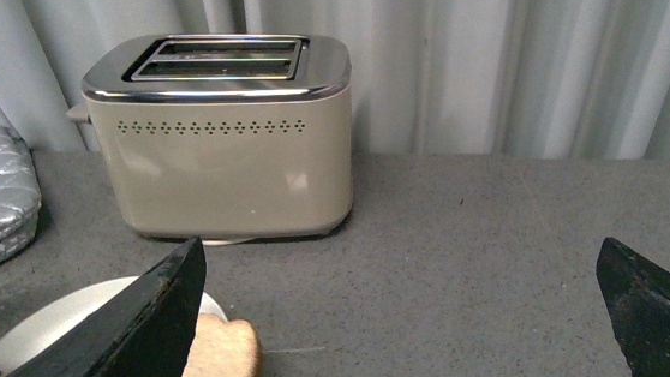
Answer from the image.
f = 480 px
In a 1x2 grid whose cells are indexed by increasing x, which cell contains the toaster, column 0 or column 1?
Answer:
column 0
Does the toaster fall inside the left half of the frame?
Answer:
yes
